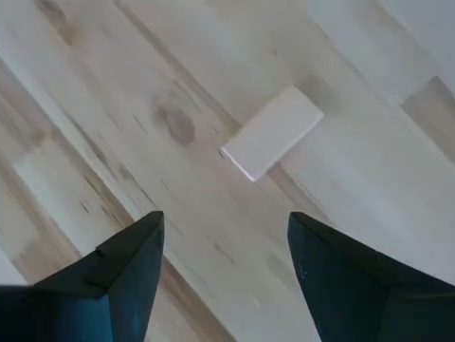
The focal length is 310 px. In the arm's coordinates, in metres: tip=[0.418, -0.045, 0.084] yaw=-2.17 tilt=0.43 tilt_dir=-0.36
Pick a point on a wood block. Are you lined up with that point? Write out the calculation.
Wood block: pixel (290, 115)
Going straight down, the gripper lands at: (234, 212)
Error right in the image ≈ 0.036 m
Error up in the image ≈ 0.061 m
Image right, in the arm's axes = (cos(yaw), sin(yaw)) = (cos(-2.17), sin(-2.17)) = (-0.564, -0.826)
Image up, in the arm's axes = (-sin(yaw), cos(yaw)) = (0.826, -0.564)
Move = error right × image right + error up × image up = 0.036 × (-0.564, -0.826) + 0.061 × (0.826, -0.564) = (0.030, -0.064) m
New position = tip + move = (0.418, -0.045) + (0.030, -0.064) = (0.448, -0.109) m
Length of the move = √(0.030² + (-0.064)²) = 0.071 m
Lined up (within 0.02 m)? 0.071 ≥ 0.02, so no
